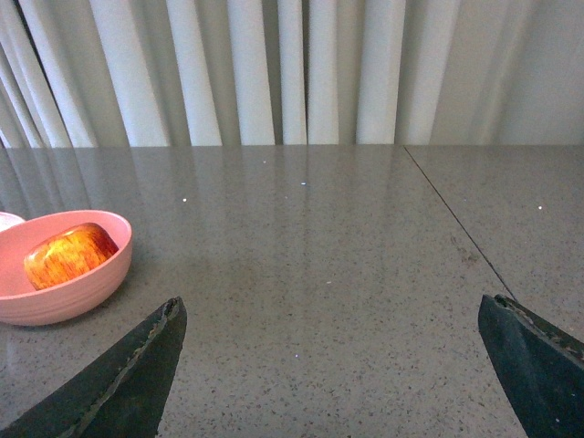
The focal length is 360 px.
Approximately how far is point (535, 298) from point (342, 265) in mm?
174

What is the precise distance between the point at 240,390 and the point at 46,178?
1.706 ft

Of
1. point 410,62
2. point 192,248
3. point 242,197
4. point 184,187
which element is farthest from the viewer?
point 410,62

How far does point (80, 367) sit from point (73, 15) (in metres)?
0.595

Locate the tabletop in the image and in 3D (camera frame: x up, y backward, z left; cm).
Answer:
(456, 229), at (-0.7, -42.6, -19.3)

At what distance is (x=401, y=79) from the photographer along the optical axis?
0.657 meters

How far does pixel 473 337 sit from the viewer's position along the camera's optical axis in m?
0.284

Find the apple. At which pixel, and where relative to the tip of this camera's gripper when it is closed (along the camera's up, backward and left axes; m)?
(69, 255), offset (-0.003, -0.194, 0.190)

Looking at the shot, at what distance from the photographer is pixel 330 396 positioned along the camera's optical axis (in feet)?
0.792

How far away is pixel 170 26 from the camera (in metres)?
0.602

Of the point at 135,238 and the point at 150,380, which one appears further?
the point at 135,238

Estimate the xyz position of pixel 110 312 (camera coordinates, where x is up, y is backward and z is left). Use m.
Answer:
(-0.077, -0.312, 0.157)

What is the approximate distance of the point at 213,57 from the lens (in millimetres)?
627

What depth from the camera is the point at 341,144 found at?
68.6cm

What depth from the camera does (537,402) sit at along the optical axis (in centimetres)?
8.0

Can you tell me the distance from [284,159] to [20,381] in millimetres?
469

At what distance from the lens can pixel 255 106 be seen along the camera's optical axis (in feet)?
2.143

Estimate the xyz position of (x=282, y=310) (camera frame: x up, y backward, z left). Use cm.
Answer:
(-7.5, -31.2, 0.9)

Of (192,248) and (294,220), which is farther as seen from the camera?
(294,220)

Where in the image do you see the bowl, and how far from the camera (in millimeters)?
(74, 292), 265 millimeters
